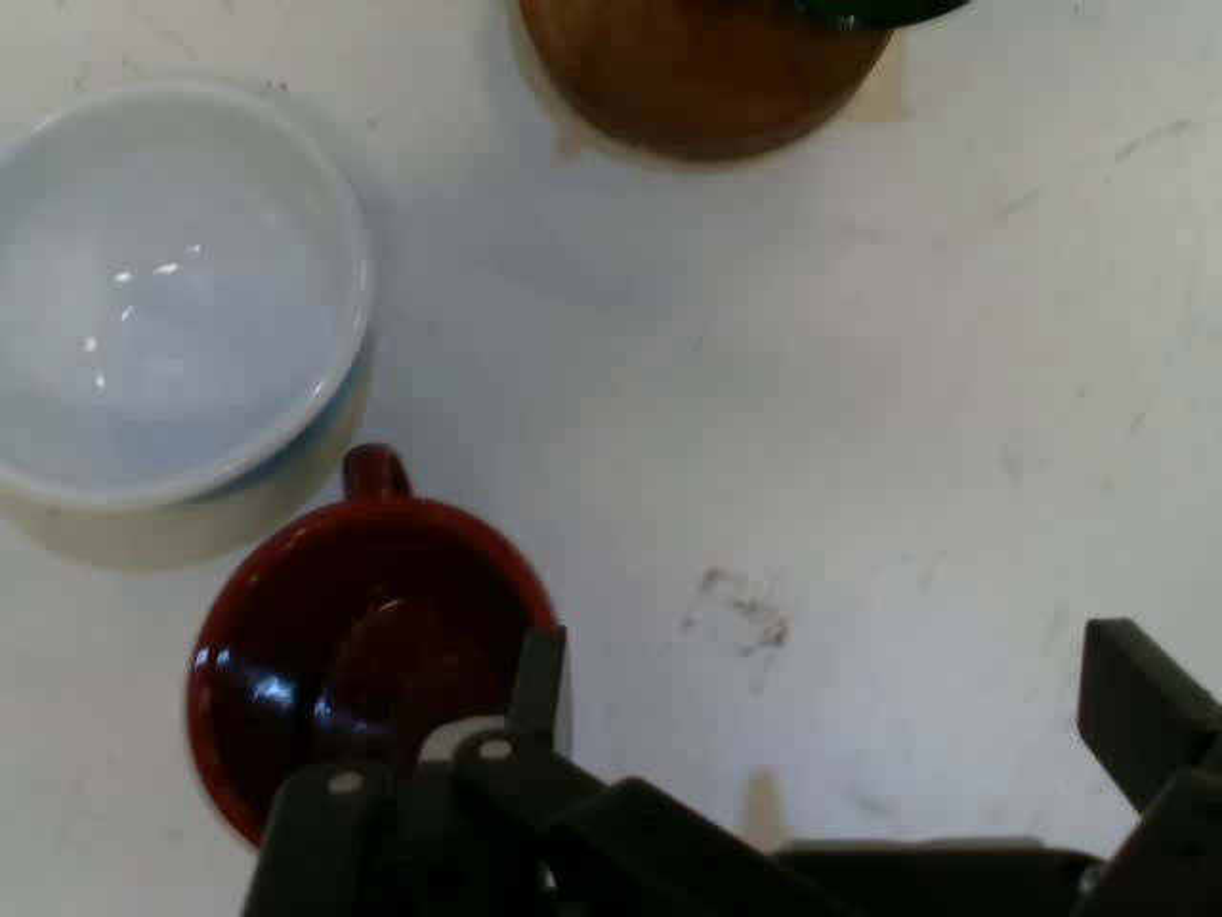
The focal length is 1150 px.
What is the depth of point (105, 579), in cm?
40.8
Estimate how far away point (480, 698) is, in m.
0.38
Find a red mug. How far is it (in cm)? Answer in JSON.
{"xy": [354, 660], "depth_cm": 39.0}
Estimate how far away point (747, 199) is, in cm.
44.0
